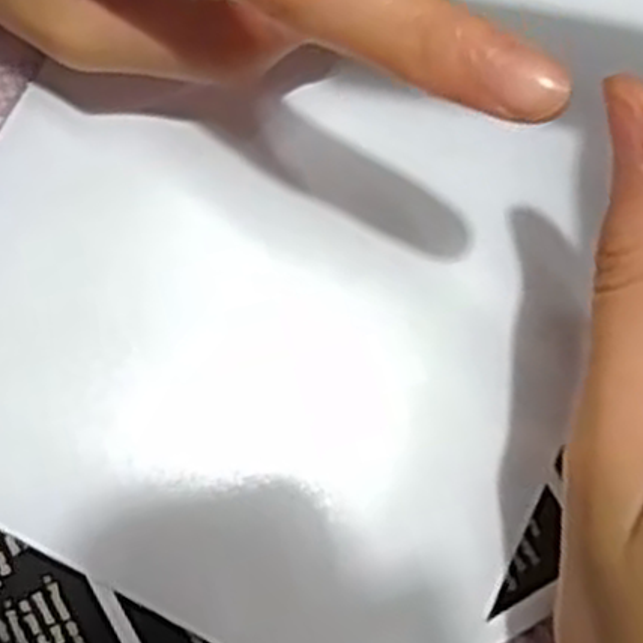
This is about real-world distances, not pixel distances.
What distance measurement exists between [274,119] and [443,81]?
0.252 feet

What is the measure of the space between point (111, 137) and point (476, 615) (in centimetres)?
11.8

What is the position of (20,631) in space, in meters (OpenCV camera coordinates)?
(-0.057, 0.058, 0.216)

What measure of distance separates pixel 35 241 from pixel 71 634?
7.7 centimetres

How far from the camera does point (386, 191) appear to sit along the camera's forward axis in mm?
232

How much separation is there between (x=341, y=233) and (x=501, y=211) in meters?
0.03

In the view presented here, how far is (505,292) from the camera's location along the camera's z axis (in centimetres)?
22.9

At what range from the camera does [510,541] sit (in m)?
0.23

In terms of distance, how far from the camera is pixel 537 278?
22.9 cm

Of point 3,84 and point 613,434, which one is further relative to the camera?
point 3,84

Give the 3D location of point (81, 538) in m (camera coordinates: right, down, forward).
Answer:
(-0.046, 0.041, 0.218)

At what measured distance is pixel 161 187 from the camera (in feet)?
0.76

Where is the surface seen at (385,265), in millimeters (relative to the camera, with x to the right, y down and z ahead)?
(12, -11, 228)

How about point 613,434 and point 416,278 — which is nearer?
point 613,434

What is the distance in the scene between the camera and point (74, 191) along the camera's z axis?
0.764 feet

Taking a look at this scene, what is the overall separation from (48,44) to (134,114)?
0.094 feet

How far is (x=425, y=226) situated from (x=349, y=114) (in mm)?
28

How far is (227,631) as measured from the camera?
8.46 inches

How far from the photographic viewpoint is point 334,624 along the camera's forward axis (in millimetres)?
217

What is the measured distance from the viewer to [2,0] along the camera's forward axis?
0.670 ft
